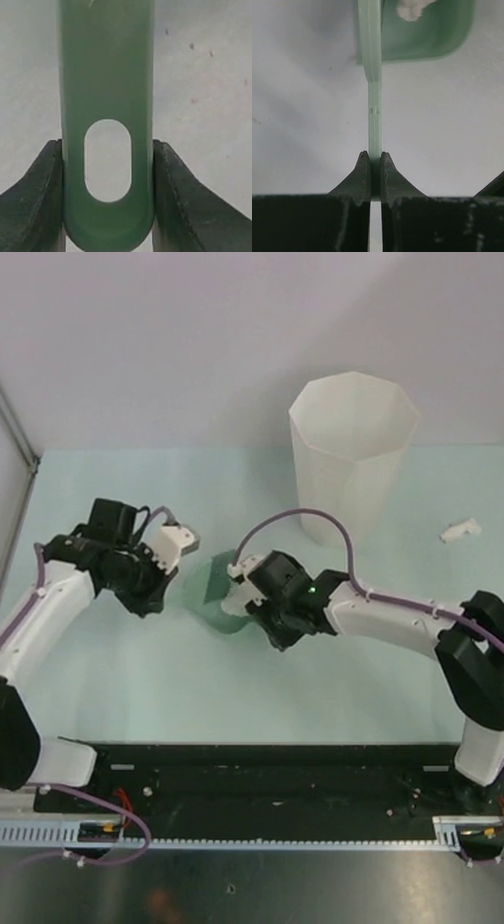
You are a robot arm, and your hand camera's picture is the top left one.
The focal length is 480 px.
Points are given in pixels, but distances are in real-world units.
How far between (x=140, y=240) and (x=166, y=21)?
81 millimetres

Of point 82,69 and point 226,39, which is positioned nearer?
point 82,69

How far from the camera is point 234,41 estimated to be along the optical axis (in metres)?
0.18

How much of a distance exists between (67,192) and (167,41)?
0.08m

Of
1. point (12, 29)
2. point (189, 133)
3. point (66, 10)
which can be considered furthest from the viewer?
point (189, 133)

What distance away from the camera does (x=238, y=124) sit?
192 mm

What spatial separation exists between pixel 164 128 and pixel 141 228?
6.5 centimetres

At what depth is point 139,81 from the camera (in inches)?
5.25

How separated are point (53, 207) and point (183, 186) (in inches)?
1.11

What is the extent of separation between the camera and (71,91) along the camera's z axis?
13.3 centimetres

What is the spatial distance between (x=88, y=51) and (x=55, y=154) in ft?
0.10

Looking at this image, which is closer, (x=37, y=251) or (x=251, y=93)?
(x=37, y=251)

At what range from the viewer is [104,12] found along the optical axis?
0.13 metres

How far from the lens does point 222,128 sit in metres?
0.19

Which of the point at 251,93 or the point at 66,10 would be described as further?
the point at 251,93

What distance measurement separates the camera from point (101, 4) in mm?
129

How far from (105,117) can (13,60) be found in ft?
0.20

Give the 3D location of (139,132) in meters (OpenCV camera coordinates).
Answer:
(0.004, 0.002, 0.135)

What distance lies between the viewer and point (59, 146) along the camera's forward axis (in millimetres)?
138

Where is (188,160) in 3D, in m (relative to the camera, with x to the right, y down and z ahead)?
(0.025, 0.014, 0.198)

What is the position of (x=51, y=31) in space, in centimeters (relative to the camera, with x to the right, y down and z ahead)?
(-2.7, -3.5, 17.3)

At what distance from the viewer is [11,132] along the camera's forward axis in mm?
191

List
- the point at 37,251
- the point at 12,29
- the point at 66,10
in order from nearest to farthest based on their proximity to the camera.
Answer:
the point at 37,251, the point at 66,10, the point at 12,29
